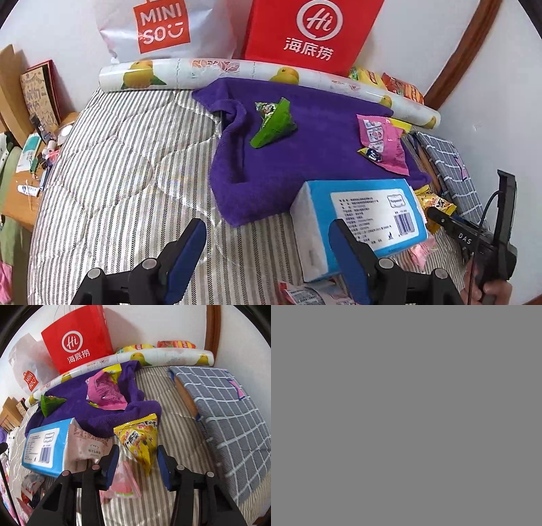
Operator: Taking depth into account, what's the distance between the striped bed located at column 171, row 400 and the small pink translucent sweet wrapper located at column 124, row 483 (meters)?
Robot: 0.18 m
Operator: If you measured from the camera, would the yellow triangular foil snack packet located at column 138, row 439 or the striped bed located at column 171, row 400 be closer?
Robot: the yellow triangular foil snack packet
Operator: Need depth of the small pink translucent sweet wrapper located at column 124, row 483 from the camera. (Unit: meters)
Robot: 0.11 m
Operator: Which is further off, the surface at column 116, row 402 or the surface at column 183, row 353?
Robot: the surface at column 183, row 353
